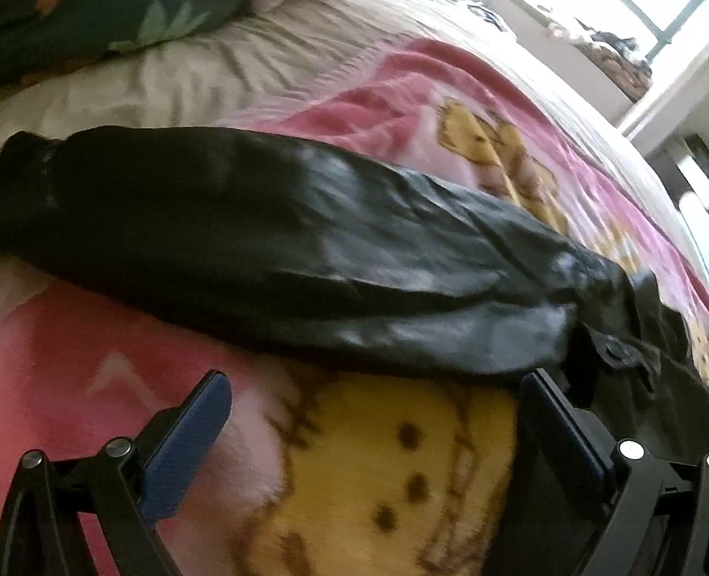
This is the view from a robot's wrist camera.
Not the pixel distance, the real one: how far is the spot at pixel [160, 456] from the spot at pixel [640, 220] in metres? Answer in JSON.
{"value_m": 0.81}

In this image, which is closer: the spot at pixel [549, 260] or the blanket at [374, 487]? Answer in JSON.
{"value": "blanket at [374, 487]"}

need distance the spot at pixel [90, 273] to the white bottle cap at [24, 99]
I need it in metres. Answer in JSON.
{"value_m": null}

